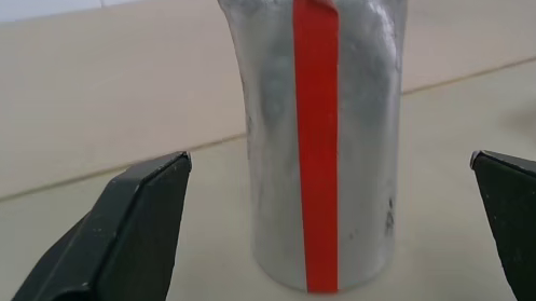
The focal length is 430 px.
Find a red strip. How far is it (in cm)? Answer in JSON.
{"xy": [316, 17], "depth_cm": 9.7}
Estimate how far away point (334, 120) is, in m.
0.11
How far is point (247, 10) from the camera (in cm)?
10.2
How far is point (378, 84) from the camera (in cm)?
11.0
